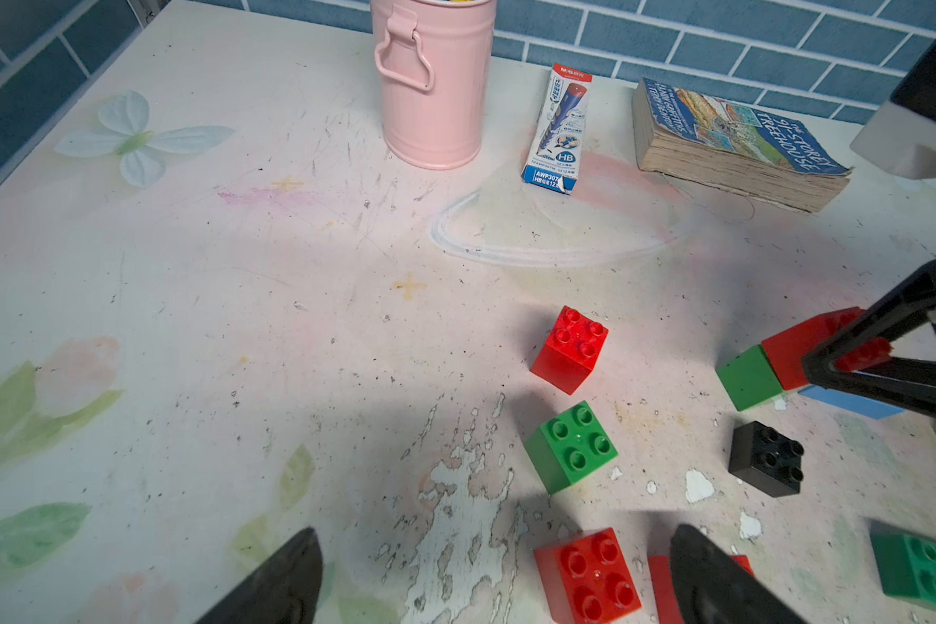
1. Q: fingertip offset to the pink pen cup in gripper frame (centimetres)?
Left 4.2 cm, up 14.6 cm, forward 24.0 cm
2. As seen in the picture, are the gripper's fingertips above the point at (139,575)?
Yes
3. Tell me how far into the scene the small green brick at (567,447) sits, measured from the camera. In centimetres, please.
18.7 cm
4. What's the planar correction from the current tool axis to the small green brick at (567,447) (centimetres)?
Right 3.8 cm, down 4.8 cm
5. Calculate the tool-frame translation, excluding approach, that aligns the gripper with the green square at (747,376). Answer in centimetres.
Right 17.3 cm, down 4.9 cm
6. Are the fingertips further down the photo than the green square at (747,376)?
Yes
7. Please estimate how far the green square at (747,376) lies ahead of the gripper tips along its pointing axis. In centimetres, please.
14.1 cm
